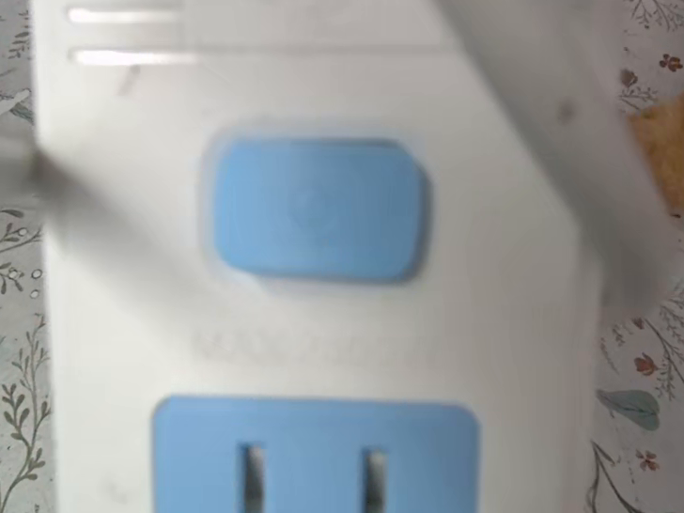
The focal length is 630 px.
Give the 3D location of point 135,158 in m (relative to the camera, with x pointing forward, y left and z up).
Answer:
(0.063, 0.021, 0.009)

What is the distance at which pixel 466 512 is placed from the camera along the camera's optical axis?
0.066 meters

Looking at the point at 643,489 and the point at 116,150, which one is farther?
the point at 643,489

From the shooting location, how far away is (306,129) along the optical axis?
6.2cm

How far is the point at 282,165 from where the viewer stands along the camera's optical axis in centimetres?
6.2

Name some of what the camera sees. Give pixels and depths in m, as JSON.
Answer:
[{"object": "power strip", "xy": [318, 281], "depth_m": 0.064}]

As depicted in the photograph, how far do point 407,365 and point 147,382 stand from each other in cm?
2.7

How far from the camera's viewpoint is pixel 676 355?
353 mm

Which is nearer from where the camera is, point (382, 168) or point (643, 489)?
point (382, 168)

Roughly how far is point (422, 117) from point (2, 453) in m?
0.304

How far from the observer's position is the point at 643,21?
0.501m

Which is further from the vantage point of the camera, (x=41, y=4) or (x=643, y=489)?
(x=643, y=489)

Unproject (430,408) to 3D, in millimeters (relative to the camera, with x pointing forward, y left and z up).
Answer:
(65, -9, -15)

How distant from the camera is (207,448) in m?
0.066

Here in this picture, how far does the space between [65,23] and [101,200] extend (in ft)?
0.053

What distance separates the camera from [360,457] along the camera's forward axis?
6.6 cm

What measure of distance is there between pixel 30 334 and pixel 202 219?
304 mm

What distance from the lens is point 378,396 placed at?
0.065 m
